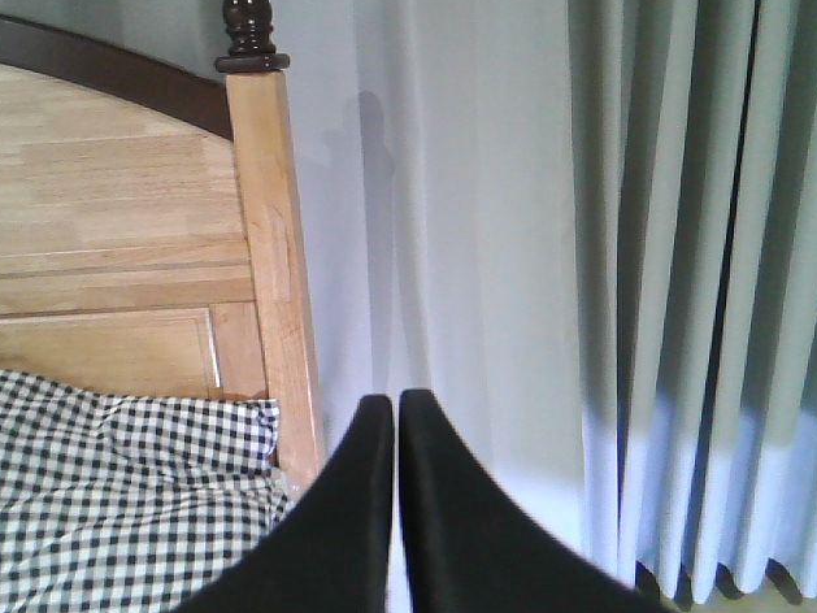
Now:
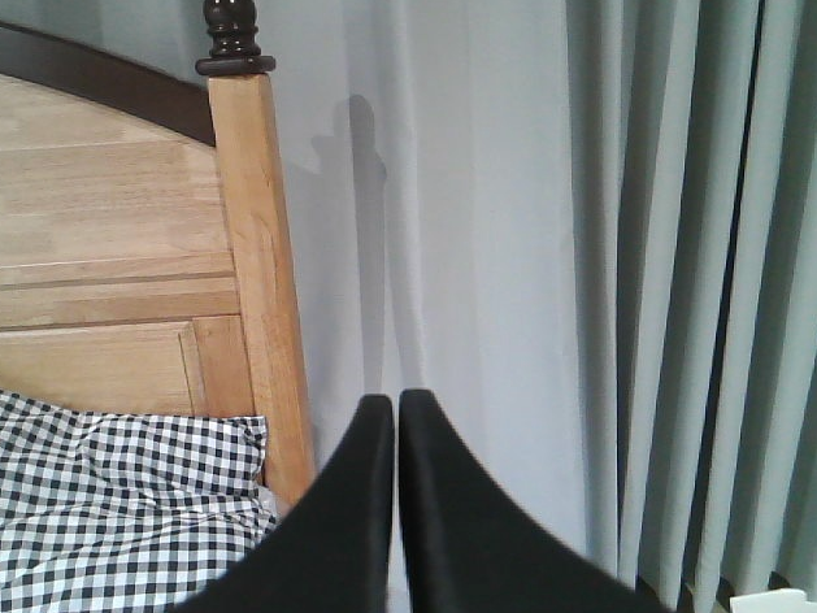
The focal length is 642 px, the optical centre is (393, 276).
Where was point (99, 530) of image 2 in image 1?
[121, 504]
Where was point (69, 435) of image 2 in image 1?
[91, 416]
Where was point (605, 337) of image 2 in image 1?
[606, 326]
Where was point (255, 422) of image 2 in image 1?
[268, 405]
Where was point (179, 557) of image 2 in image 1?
[197, 529]
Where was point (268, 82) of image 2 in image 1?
[282, 79]
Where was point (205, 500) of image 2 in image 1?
[221, 478]
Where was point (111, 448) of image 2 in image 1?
[131, 428]
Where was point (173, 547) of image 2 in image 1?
[191, 520]
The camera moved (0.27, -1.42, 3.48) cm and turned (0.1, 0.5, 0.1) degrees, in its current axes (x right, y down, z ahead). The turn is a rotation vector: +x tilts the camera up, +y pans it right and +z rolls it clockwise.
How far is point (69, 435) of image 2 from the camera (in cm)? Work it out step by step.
Same point in image 1: (91, 416)
Lens distortion: small
Corrected for the turn = (91, 416) rotated by (-0.1, -0.5, -0.1) degrees = (84, 418)
Disparity in y = 418 − 435 = -17 px
Pixels from centre = 418 − 276 = 142 px
Depth = (focal length × move down − pixels from centre × move ahead) / disparity = (642 × (-1.42) − 142 × 3.48) / (-17) = (-911.64 − 494.16) / (-17) = -1405.8 / (-17) = 82.7 cm
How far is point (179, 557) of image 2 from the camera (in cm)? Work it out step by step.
Same point in image 1: (197, 529)
Lens distortion: small
Corrected for the turn = (197, 529) rotated by (-0.1, -0.5, -0.1) degrees = (191, 531)
Disparity in y = 531 − 557 = -26 px
Pixels from centre = 531 − 276 = 255 px
Depth = (focal length × move down − pixels from centre × move ahead) / disparity = (642 × (-1.42) − 255 × 3.48) / (-26) = (-911.64 − 887.4) / (-26) = -1799.04 / (-26) = 69.2 cm
